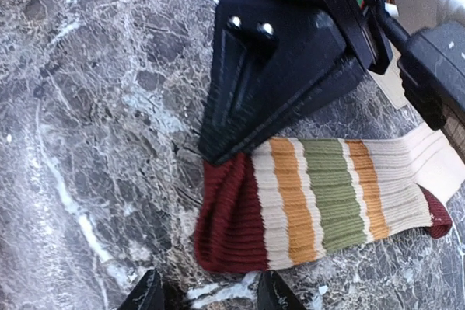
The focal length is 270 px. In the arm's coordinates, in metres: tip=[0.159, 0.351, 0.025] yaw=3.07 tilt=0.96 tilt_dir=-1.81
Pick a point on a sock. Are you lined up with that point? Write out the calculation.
Sock: at (285, 205)
Where the gripper would land if lowered straight down: (203, 281)
Offset right in the picture ≈ 0.041 m
Offset up in the picture ≈ 0.036 m
Picture right, in the arm's axes = (cos(yaw), sin(yaw)) = (cos(3.07), sin(3.07)) = (-0.997, 0.072)
Picture up, in the arm's axes = (-sin(yaw), cos(yaw)) = (-0.072, -0.997)
Move = offset right × picture right + offset up × picture up = 0.041 × (-0.997, 0.072) + 0.036 × (-0.072, -0.997) = (-0.043, -0.033) m
Goal = tip + move = (0.159, 0.351) + (-0.043, -0.033) = (0.116, 0.318) m
Length of the move = √((-0.043)² + (-0.033)²) = 0.054 m
Lined up (within 0.02 m)? 0.054 ≥ 0.02, so no
